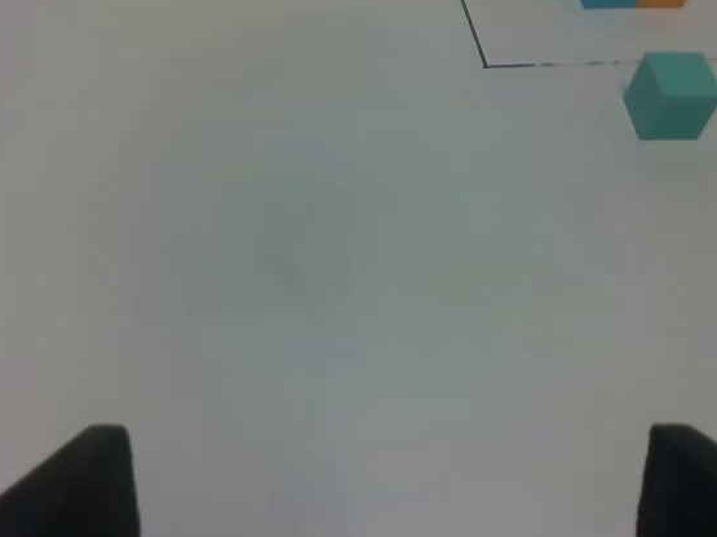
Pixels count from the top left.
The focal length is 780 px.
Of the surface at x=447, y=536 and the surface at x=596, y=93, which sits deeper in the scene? The surface at x=596, y=93
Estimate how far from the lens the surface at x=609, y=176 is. ~48 centimeters
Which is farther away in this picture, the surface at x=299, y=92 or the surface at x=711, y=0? The surface at x=711, y=0
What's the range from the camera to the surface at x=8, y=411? ~36 centimeters
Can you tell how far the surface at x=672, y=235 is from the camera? ~45 centimeters
